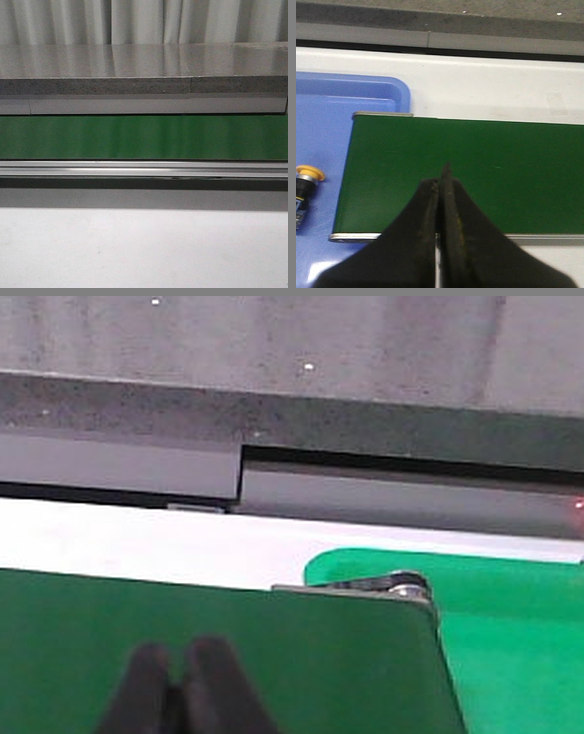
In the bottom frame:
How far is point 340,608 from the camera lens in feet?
1.500

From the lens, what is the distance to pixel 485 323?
778 mm

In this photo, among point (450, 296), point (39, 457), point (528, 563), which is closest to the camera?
point (528, 563)

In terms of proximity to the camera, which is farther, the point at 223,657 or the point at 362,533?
the point at 362,533

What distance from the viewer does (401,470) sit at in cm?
66.7

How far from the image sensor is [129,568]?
58.4cm

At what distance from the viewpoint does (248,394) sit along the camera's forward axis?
2.004 ft

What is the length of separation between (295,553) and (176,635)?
0.681 ft

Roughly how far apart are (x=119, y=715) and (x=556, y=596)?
0.518m

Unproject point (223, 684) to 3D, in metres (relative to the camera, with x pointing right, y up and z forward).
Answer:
(-0.007, -0.017, 0.100)

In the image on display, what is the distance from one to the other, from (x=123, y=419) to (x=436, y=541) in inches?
8.74

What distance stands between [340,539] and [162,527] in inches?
4.64

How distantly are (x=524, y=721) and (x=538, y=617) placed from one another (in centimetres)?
8.8

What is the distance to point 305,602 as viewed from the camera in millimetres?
458

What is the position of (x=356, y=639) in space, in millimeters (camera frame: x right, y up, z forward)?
(28, -55, 439)

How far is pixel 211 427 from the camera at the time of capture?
0.622 meters

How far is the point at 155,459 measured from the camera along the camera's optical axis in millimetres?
638

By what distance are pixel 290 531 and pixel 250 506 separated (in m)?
0.039

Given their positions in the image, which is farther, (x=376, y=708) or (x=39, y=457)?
(x=39, y=457)

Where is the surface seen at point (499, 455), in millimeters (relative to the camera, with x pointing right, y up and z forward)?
(132, 39, 642)

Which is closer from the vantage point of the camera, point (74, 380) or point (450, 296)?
point (74, 380)

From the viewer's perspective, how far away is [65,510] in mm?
631

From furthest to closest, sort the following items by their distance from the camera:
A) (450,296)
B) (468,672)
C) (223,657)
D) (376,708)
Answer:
(450,296)
(468,672)
(376,708)
(223,657)
